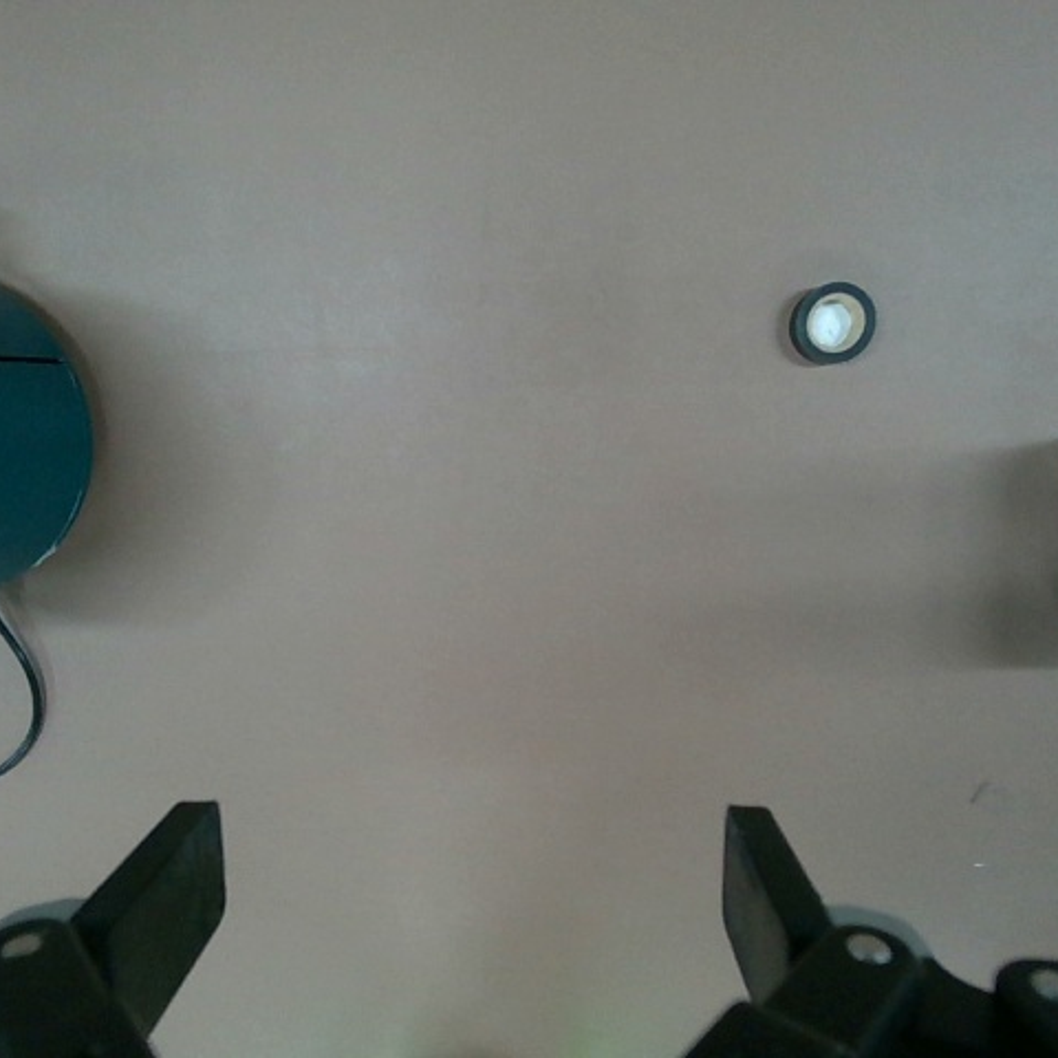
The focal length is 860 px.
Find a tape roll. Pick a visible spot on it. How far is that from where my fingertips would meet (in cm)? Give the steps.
Where the fingertips would meet: pixel (473, 861), depth ~ 16.4 cm
Tape roll: pixel (836, 318), depth ~ 57.4 cm
Forward = object depth - fingertip depth = 57.4 - 16.4 = 41.0 cm
Right of the fingertips ~ 21.9 cm
Down from the fingertips ~ -21.1 cm
Distance = sqrt(forward**2 + right**2 + down**2) = sqrt(41.0**2 + 21.9**2 + (-21.1)**2) = 51.0 cm
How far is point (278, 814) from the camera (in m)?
0.657
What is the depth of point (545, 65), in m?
0.561
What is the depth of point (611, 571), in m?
0.613
